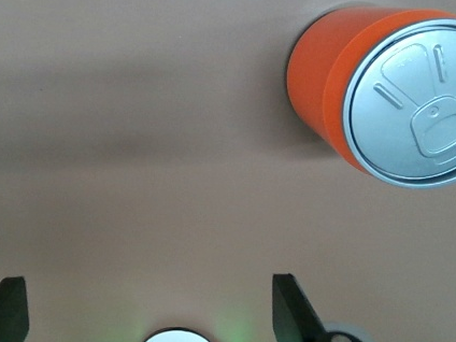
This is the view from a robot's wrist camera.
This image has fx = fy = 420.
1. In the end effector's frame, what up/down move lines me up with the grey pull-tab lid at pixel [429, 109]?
52 millimetres up
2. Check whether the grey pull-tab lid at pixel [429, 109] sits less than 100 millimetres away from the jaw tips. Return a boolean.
False
